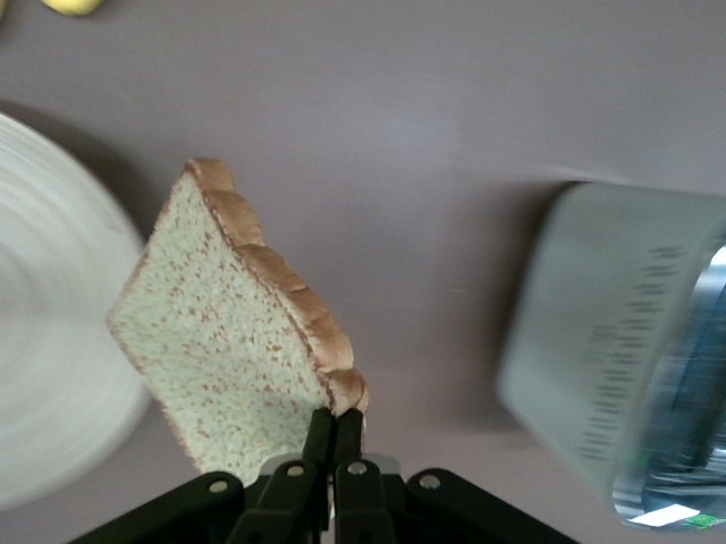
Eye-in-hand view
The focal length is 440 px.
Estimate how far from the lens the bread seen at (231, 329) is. About 16.8 cm
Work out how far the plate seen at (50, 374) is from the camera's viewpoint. About 32.9 cm
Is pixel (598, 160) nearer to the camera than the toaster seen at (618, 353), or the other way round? The toaster seen at (618, 353)
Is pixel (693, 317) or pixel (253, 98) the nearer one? Pixel (693, 317)
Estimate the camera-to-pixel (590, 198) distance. About 38.0 cm
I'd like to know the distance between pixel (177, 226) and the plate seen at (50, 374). About 24.2 cm
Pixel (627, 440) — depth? About 29.8 cm
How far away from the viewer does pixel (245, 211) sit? About 17.3 cm
